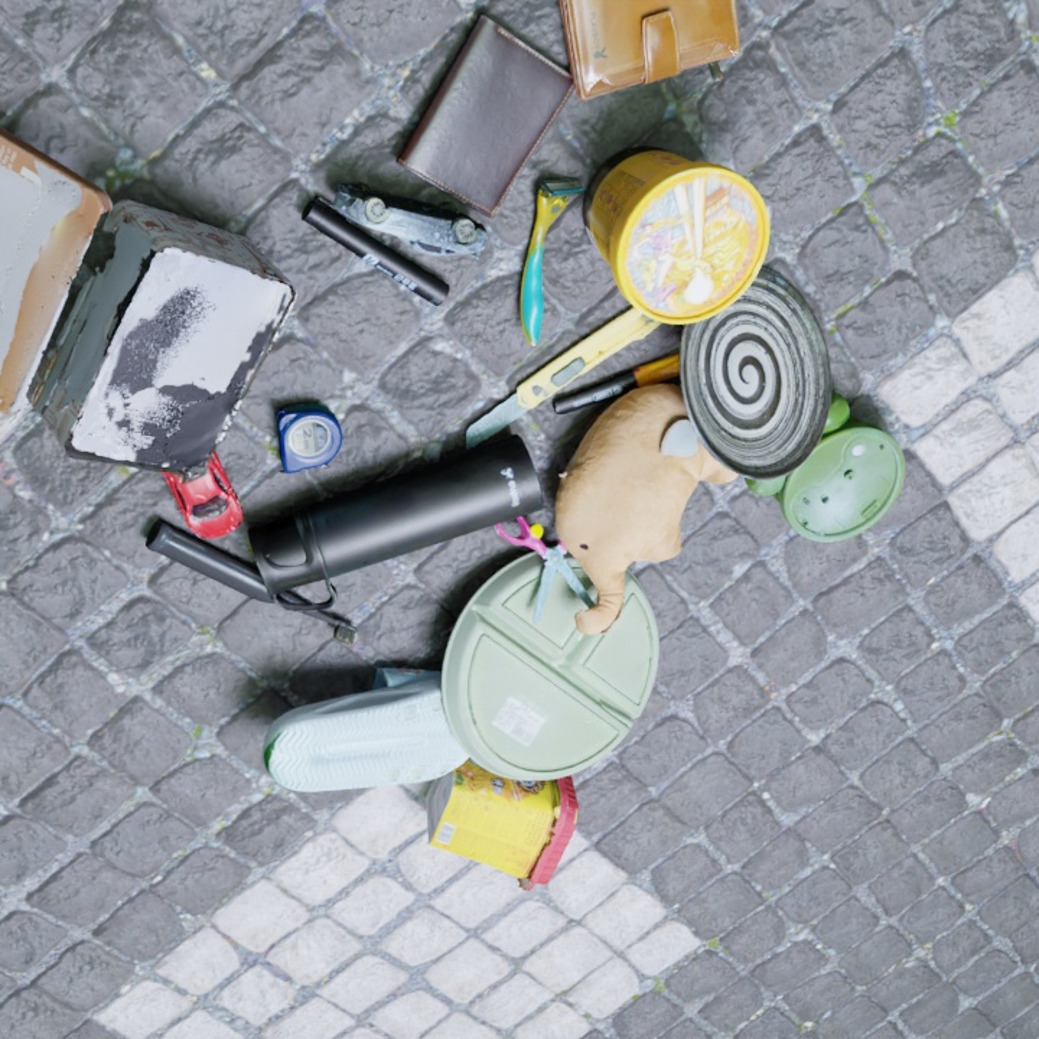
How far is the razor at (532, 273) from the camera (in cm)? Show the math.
Edges: (575, 179), (528, 342)
True size across the view ≈ 13.5 cm
Size in the image = √((575 − 528)² + (342 − 179)²) = 170 px
Focal length ≈ 1320 px
Distance from the camera = focal length × true size / size in the image = 1320 × 13.5 / 170 = 104.8 cm
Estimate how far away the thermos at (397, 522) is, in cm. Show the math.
Edges: (259, 570), (536, 468)
True size across the view ≈ 25.0 cm
Size in the image = √((536 − 259)² + (570 − 468)²) = 295 px
Distance from the camera = focal length × true size / size in the image = 1320 × 25.0 / 295 = 111.9 cm
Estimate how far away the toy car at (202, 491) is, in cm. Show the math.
Edges: (162, 472), (239, 526)
True size across the view ≈ 7.6 cm
Size in the image = √((239 − 162)² + (526 − 472)²) = 94 px
Distance from the camera = focal length × true size / size in the image = 1320 × 7.6 / 94 = 106.7 cm
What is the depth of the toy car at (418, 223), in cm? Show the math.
Edges: (331, 201), (485, 244)
True size across the view ≈ 12.0 cm
Size in the image = √((485 − 331)² + (244 − 201)²) = 160 px
Distance from the camera = focal length × true size / size in the image = 1320 × 12.0 / 160 = 99.0 cm
